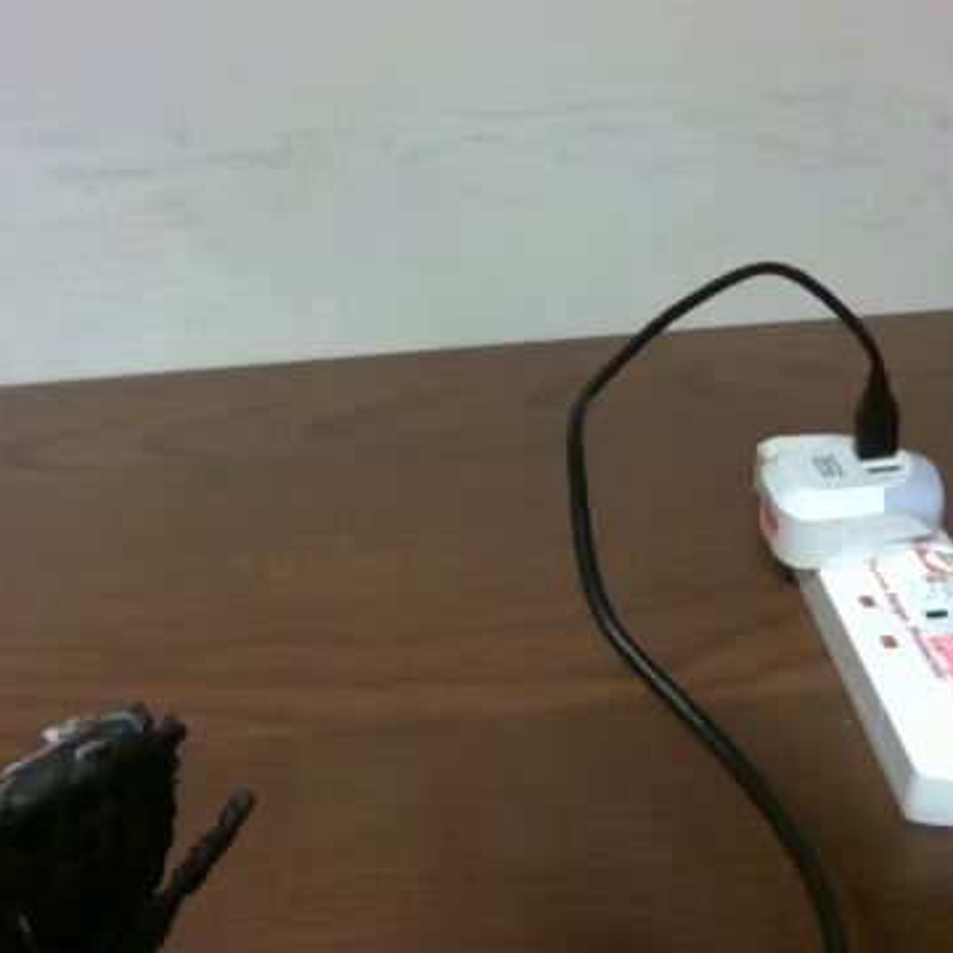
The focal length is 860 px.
### How far laterally do the gripper fingers have to travel to be aligned with the white adapter at (943, 673)? Roughly is fine. Tell me briefly.
For the white adapter at (943, 673): 124 mm to the right.

